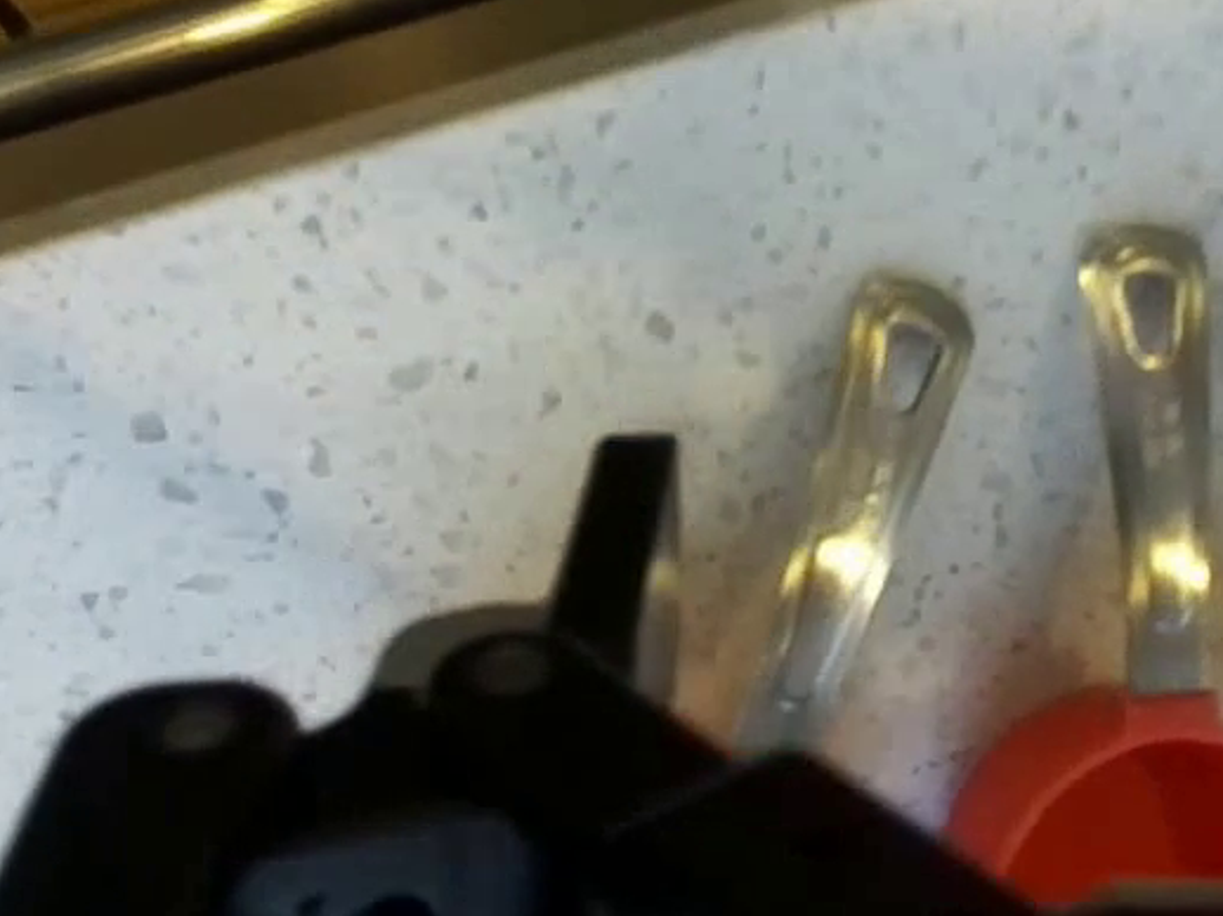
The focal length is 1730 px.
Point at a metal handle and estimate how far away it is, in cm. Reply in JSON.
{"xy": [1139, 260], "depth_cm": 26.9}
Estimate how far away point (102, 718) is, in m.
0.107
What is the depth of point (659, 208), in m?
0.257
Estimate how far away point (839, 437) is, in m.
0.272
